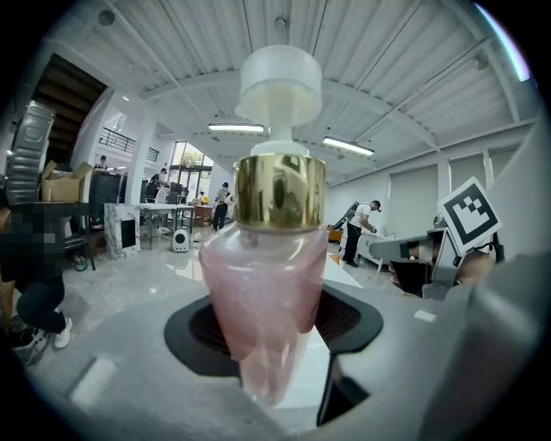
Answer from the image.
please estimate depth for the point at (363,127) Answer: 204.3 centimeters
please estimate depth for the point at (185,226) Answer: 354.0 centimeters
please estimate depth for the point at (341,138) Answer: 266.9 centimeters
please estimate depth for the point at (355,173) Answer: 460.1 centimeters
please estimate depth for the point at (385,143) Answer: 226.5 centimeters
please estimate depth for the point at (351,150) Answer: 310.8 centimeters
